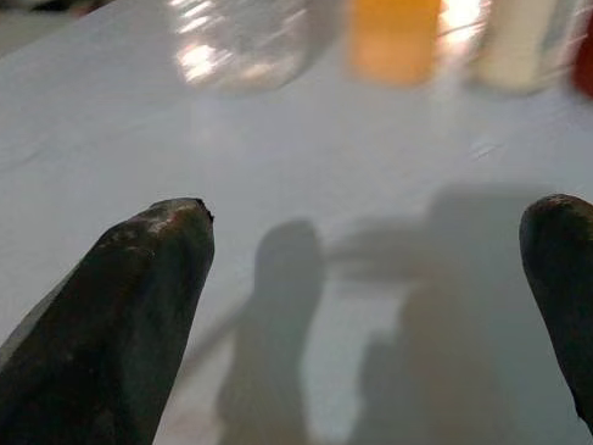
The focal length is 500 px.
- Hey, which is nearer the camera, the point at (55, 56) or the point at (544, 123)?
= point at (544, 123)
- Please compare the point at (501, 15) and the point at (154, 289) and say which is nearer to the camera.
= point at (154, 289)
- Find the distance between the point at (55, 56) and the point at (501, 15). Use cm. Leave out the unit.
= 24.3
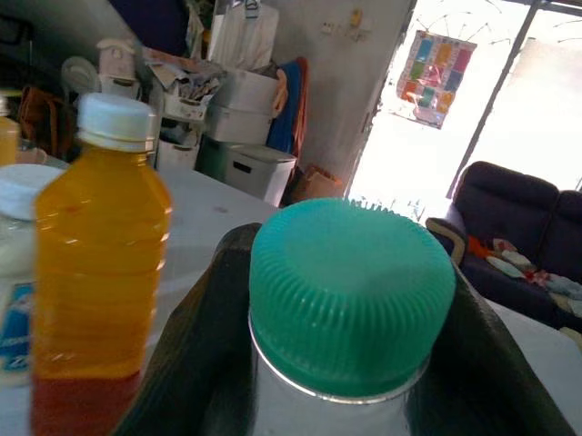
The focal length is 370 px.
- Hey, which is nearer the camera, the point at (57, 219) or the point at (24, 202)?
= point at (57, 219)
- Find the distance between the point at (96, 231) and the point at (136, 261). Use cm. Leave out the unit.
= 2.0
